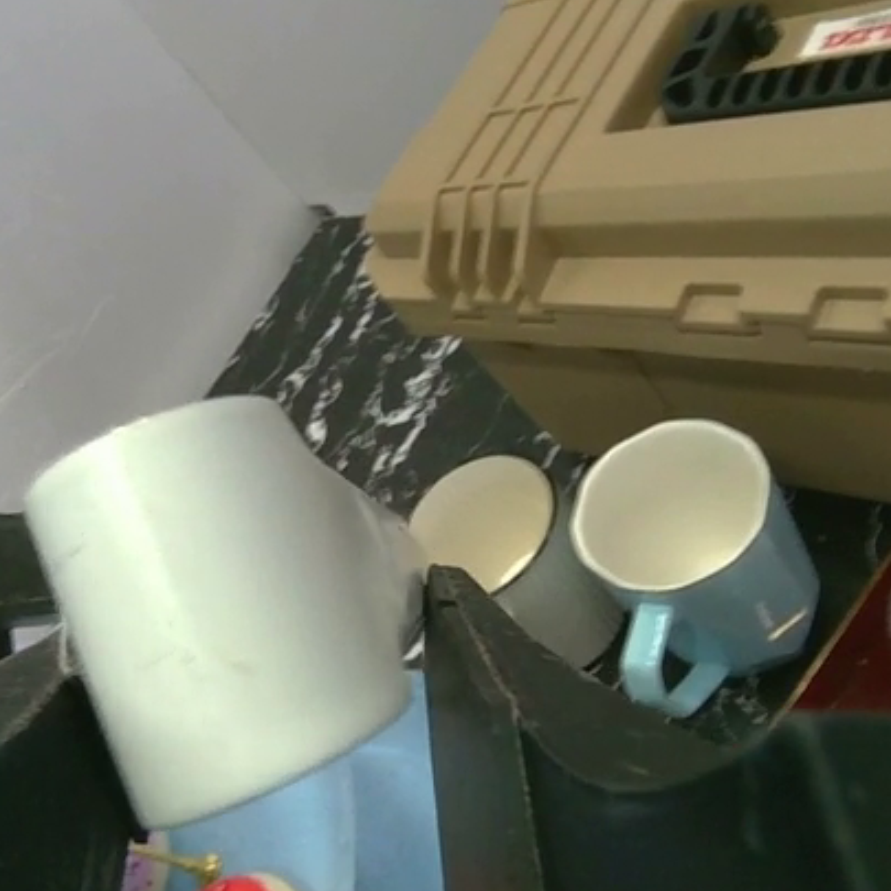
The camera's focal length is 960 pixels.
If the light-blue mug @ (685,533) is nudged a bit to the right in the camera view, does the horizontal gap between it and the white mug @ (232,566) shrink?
no
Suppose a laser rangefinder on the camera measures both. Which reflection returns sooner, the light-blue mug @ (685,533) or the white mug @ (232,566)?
the white mug
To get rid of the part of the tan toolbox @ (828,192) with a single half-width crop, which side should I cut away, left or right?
right
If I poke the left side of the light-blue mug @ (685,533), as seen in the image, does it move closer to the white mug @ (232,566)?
no
